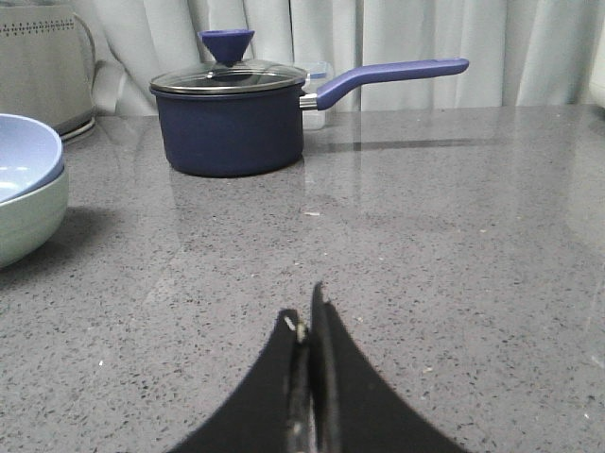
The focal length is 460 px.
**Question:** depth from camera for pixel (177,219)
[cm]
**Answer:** Estimated at 39.1 centimetres.

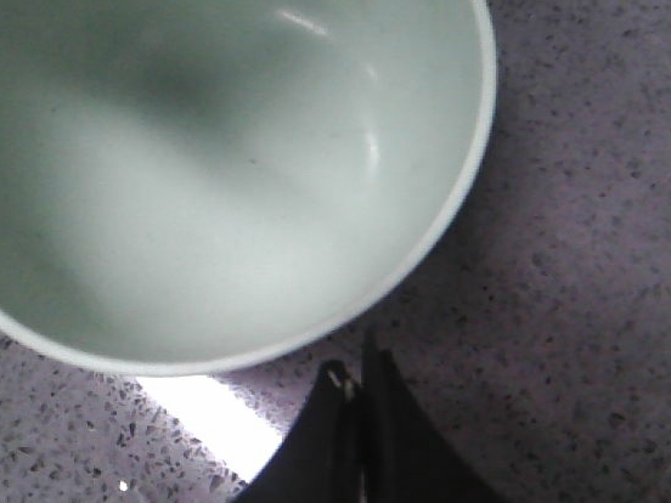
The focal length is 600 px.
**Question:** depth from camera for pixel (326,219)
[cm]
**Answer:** Estimated at 17.5 centimetres.

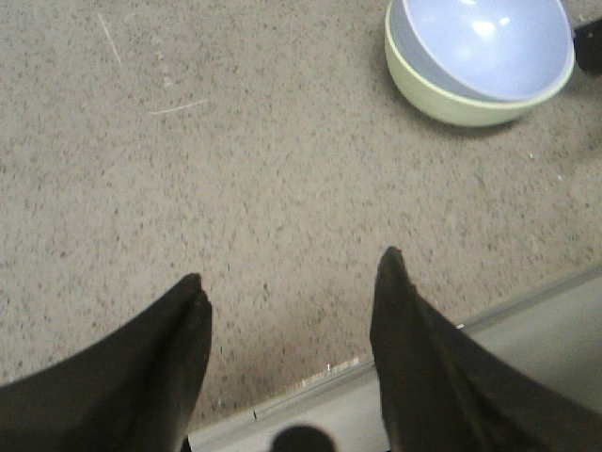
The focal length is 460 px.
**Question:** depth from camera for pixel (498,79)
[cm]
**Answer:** Estimated at 36.3 centimetres.

